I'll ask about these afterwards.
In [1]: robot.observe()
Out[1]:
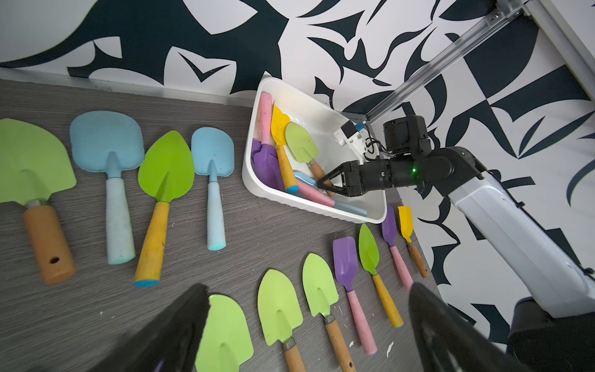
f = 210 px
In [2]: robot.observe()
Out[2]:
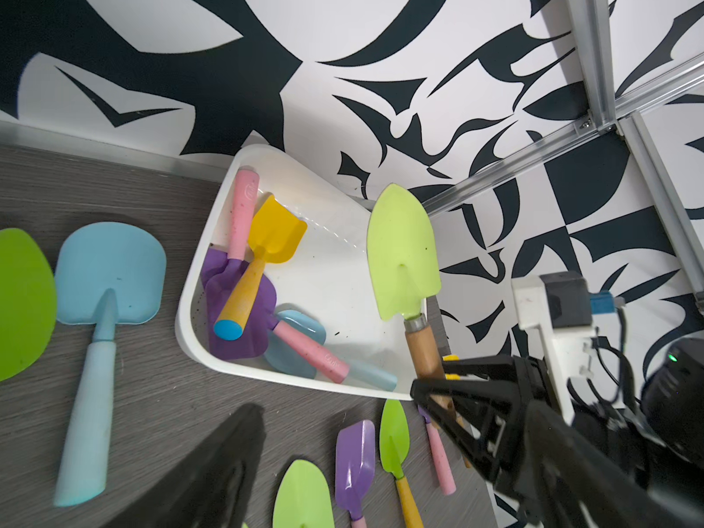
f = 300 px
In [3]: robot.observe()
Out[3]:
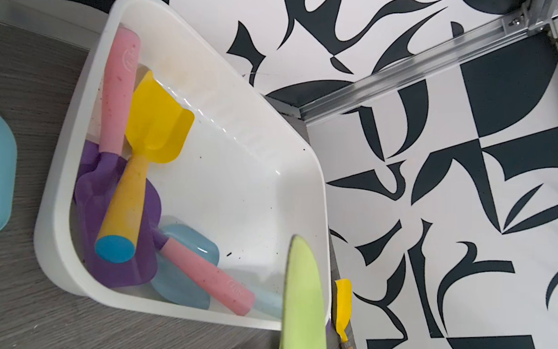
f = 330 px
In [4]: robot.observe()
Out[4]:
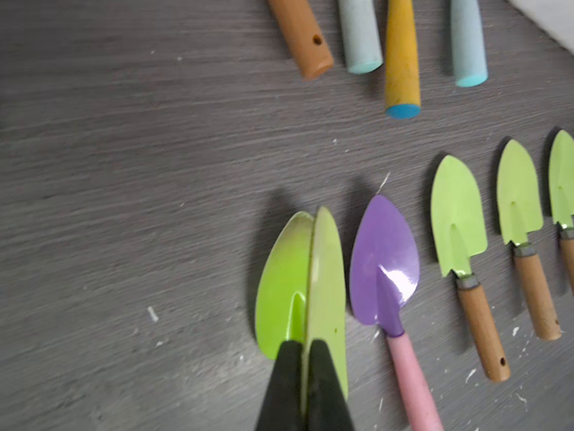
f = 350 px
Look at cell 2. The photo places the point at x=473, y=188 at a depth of 66 centimetres.
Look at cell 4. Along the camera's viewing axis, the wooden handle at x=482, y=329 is 32 centimetres out.
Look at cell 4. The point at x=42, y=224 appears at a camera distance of 19 centimetres.
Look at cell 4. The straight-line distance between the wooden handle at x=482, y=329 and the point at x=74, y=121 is 35 centimetres.
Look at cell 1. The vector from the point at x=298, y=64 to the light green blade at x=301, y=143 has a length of 16 centimetres.
